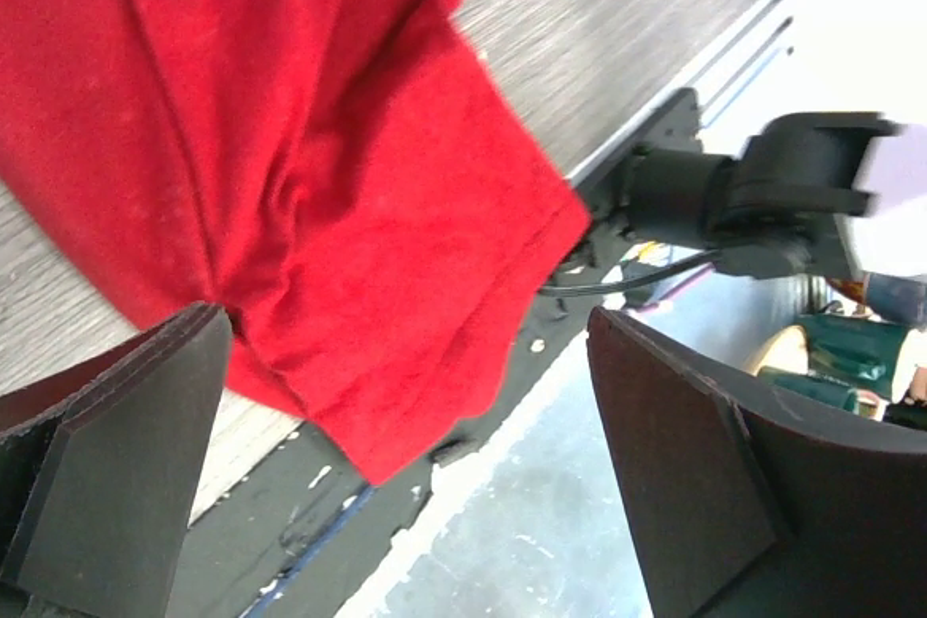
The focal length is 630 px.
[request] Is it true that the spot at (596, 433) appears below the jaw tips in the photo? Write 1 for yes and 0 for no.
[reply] 1
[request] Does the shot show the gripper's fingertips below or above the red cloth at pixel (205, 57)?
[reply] below
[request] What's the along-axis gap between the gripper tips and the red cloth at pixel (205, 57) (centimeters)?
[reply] about 10.1 centimeters
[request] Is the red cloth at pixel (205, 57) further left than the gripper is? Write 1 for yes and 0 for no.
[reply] 1
